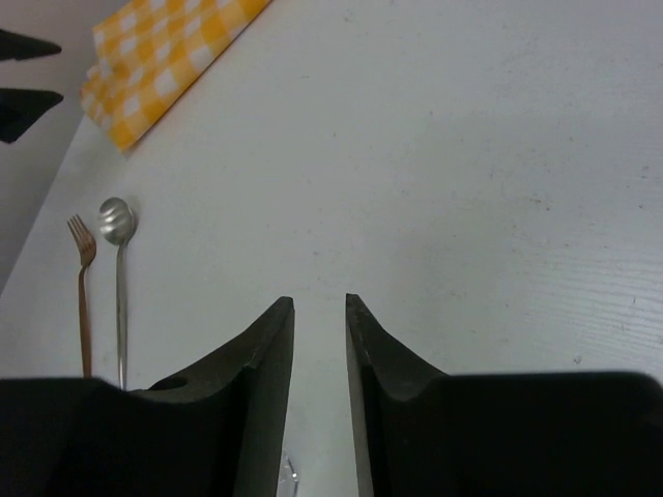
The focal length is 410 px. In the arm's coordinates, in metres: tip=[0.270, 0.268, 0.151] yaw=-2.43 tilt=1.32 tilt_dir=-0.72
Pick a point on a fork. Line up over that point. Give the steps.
Fork: pixel (86, 243)
Where the gripper would land: (425, 354)
Error right in the picture ≈ -0.380 m
Error up in the picture ≈ 0.158 m
Picture right, in the arm's axes = (cos(yaw), sin(yaw)) = (cos(-2.43), sin(-2.43)) = (-0.757, -0.653)
Picture up, in the arm's axes = (-sin(yaw), cos(yaw)) = (0.653, -0.757)
Move = error right × picture right + error up × picture up = -0.380 × (-0.757, -0.653) + 0.158 × (0.653, -0.757) = (0.391, 0.129) m
Target = tip + move = (0.270, 0.268) + (0.391, 0.129) = (0.661, 0.397) m
Distance to move = √(0.391² + 0.129²) = 0.412 m
Lined up before moving (within 0.02 m)? 0.412 ≥ 0.02, so no
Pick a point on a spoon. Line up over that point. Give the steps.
Spoon: pixel (118, 222)
Where the gripper would land: (425, 354)
Error right in the picture ≈ -0.306 m
Error up in the picture ≈ 0.161 m
Picture right, in the arm's axes = (cos(yaw), sin(yaw)) = (cos(-2.43), sin(-2.43)) = (-0.757, -0.653)
Picture up, in the arm's axes = (-sin(yaw), cos(yaw)) = (0.653, -0.757)
Move = error right × picture right + error up × picture up = -0.306 × (-0.757, -0.653) + 0.161 × (0.653, -0.757) = (0.337, 0.078) m
Target = tip + move = (0.270, 0.268) + (0.337, 0.078) = (0.607, 0.346) m
Distance to move = √(0.337² + 0.078²) = 0.346 m
Lined up before moving (within 0.02 m)? 0.346 ≥ 0.02, so no
